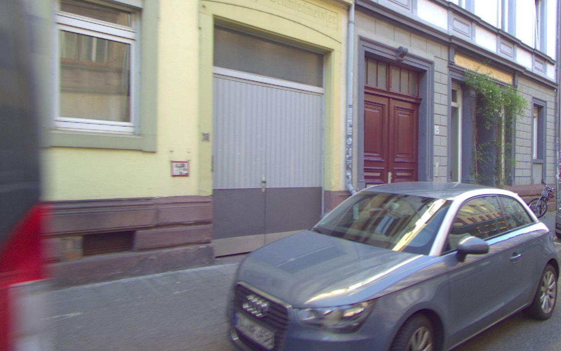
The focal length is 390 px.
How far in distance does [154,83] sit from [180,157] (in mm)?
991

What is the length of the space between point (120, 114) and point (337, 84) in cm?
375

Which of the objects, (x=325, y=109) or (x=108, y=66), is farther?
(x=325, y=109)

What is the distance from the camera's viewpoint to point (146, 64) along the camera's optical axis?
5.16 m

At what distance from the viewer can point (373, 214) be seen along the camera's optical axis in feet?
14.8

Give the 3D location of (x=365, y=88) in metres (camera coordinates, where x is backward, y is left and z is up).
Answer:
(-7.89, -1.74, 1.72)

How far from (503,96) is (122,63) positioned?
9547 millimetres

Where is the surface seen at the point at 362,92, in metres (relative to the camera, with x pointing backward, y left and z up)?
(-7.56, -1.61, 1.56)

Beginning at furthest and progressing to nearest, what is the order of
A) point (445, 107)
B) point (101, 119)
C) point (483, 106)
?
point (483, 106)
point (445, 107)
point (101, 119)

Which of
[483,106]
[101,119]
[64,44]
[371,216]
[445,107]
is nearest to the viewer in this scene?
[64,44]

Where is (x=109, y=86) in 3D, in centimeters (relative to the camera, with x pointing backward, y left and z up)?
(-560, 239, 120)

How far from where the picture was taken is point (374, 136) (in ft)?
27.1

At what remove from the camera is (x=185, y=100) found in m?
5.53

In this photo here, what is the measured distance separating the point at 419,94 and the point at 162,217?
21.7 feet

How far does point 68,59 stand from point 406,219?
4.81 meters

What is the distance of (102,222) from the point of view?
15.7ft

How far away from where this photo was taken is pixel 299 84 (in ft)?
22.7

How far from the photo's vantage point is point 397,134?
28.7 feet

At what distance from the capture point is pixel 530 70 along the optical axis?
1214cm

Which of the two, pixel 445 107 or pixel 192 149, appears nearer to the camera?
pixel 192 149

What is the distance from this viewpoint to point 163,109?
536 centimetres

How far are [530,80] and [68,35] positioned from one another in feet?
48.6

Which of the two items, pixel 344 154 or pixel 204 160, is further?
pixel 344 154
